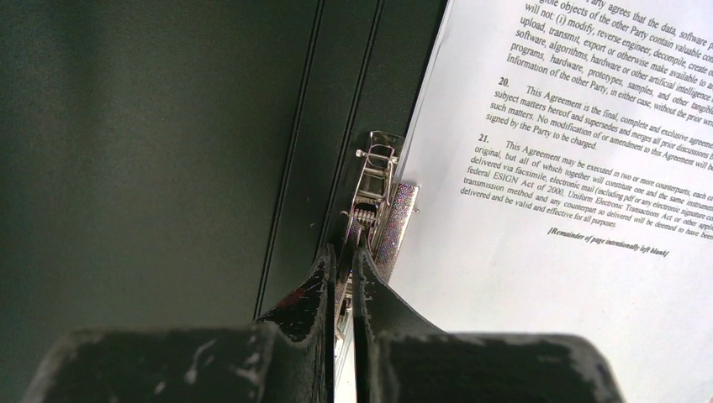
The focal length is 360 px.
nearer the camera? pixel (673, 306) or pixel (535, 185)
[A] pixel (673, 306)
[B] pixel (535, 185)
[B]
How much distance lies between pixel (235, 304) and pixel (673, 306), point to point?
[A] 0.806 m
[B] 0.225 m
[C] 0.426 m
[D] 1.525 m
[B]
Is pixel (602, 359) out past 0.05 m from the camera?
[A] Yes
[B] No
[B]
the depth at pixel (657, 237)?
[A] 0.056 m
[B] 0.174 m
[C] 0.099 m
[B]
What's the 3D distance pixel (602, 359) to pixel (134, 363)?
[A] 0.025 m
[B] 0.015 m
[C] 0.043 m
[C]
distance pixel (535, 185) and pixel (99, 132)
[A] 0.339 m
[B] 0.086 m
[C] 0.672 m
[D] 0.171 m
[D]
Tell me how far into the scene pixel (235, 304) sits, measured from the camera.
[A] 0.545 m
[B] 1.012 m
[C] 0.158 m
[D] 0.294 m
[C]
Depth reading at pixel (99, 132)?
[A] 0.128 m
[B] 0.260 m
[A]
